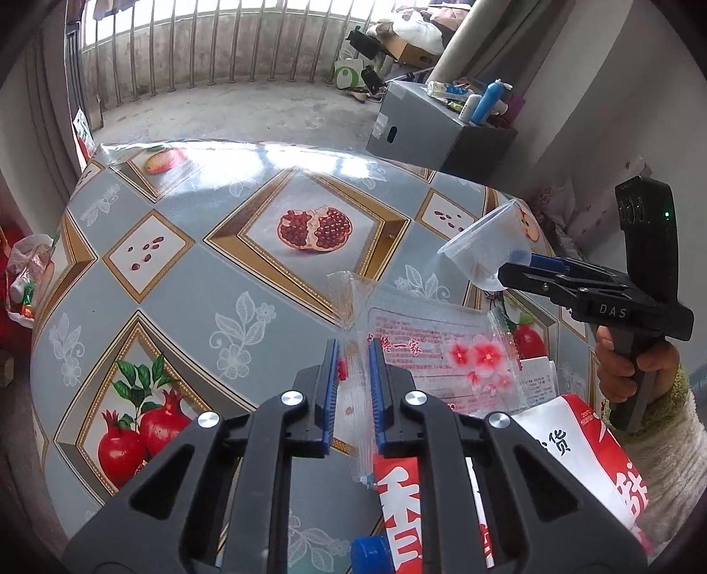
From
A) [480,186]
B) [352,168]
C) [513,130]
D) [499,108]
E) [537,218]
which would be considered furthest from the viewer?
[537,218]

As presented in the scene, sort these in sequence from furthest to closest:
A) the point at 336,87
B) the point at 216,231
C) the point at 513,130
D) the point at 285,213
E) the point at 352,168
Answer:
the point at 336,87, the point at 513,130, the point at 352,168, the point at 285,213, the point at 216,231

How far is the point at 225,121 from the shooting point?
3.576ft

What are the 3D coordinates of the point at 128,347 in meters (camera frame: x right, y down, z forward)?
(-0.154, 0.045, 0.132)

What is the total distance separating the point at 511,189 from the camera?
1.176 m

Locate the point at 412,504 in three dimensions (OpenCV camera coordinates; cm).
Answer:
(2.6, 10.4, 9.3)

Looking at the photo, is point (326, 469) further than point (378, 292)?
No

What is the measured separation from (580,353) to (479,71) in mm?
1309

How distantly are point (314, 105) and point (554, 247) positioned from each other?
1552 mm

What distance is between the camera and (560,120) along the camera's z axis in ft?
2.637

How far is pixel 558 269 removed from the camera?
0.650 feet

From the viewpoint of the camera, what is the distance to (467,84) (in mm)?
880

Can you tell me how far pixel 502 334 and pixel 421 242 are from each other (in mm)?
114

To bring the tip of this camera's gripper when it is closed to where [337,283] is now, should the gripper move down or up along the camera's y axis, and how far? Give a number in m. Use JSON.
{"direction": "up", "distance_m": 0.033}

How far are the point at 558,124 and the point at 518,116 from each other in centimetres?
23.4

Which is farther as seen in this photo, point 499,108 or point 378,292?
point 499,108

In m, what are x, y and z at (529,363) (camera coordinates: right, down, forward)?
(0.135, 0.064, 0.172)

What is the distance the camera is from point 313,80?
1.601 m

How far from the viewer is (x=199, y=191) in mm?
216

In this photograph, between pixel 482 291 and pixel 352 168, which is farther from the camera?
pixel 352 168

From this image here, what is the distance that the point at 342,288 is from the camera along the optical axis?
0.202m

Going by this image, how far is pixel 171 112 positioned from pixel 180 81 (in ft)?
1.529

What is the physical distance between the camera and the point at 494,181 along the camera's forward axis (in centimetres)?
125.1

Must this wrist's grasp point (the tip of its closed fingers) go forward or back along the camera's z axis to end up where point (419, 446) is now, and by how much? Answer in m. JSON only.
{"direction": "back", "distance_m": 0.066}

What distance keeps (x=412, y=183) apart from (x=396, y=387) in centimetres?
26.3

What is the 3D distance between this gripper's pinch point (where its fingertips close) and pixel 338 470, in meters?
0.080

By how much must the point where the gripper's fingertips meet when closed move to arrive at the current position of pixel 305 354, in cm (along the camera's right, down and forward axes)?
(-3.2, 1.2, 3.9)
